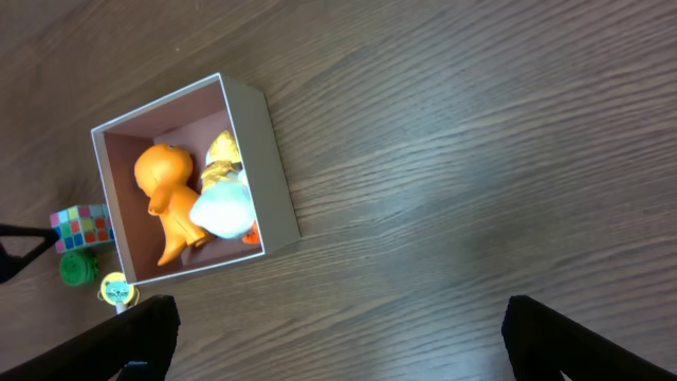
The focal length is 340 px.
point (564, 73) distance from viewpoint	33.2 centimeters
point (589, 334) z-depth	6.9 centimeters
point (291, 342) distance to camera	43.3 centimeters
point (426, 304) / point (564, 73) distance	27.4 centimeters
